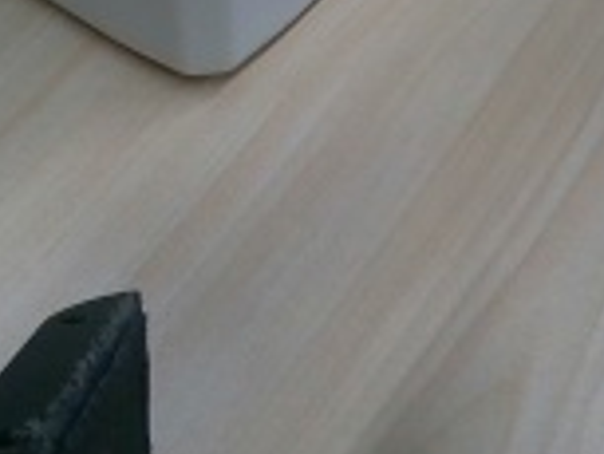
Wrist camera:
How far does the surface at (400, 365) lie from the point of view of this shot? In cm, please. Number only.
17.1
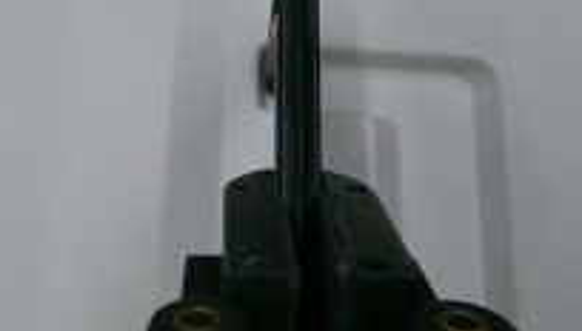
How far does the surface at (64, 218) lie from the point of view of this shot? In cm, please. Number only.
12.6
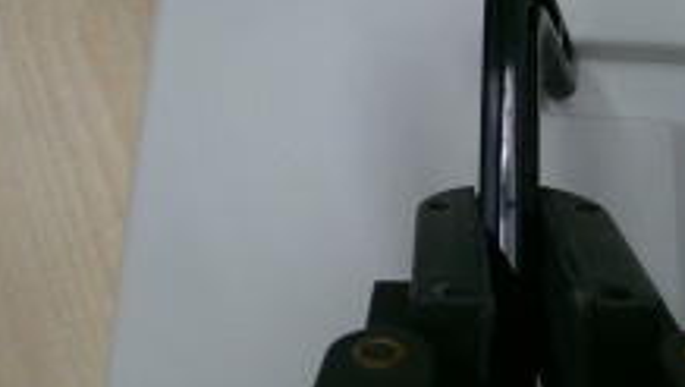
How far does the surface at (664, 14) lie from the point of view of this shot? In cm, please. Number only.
15.5
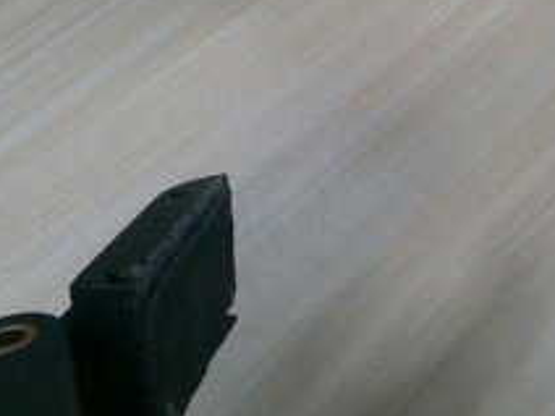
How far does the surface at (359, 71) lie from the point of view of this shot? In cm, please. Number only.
15.8
